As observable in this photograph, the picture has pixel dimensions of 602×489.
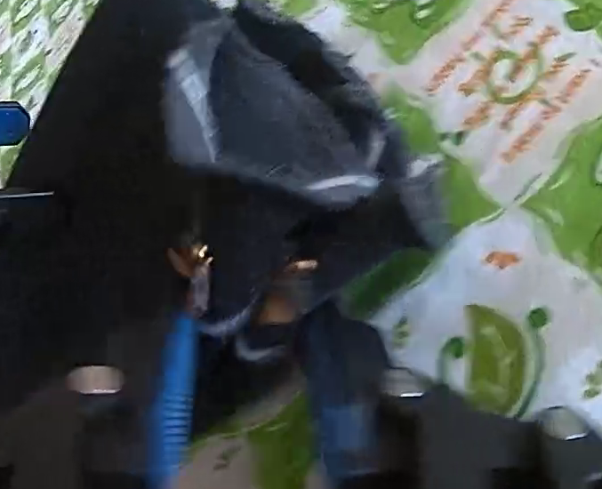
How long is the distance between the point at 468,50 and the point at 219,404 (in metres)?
0.116

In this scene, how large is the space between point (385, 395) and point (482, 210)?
0.054m

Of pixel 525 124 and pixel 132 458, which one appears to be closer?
pixel 132 458

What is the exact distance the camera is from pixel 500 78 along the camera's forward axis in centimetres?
12.8

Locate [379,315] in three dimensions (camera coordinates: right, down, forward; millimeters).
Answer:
(18, 17, 126)

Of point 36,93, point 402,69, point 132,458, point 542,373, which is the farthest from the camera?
point 36,93

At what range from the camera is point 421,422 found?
0.078 meters

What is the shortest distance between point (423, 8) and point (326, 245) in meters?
0.091

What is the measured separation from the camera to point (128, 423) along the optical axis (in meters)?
0.078

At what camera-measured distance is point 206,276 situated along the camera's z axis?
105mm

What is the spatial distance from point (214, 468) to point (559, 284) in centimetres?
10.1

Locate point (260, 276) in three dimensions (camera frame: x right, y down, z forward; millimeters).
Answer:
(-8, 6, 102)

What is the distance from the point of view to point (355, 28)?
16.4 cm

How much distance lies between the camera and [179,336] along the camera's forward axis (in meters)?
0.096

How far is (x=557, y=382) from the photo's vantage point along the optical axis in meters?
0.098

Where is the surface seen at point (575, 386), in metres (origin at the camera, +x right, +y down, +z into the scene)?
(0.053, 0.030, 0.095)

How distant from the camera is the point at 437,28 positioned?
145 mm

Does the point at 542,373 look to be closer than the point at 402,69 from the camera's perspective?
Yes

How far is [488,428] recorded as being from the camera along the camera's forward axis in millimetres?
79

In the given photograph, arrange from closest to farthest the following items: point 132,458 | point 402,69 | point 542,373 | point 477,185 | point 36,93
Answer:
point 132,458
point 542,373
point 477,185
point 402,69
point 36,93

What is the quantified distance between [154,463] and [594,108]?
11.2 centimetres

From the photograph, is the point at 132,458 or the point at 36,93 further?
the point at 36,93

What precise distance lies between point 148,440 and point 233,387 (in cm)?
6.6
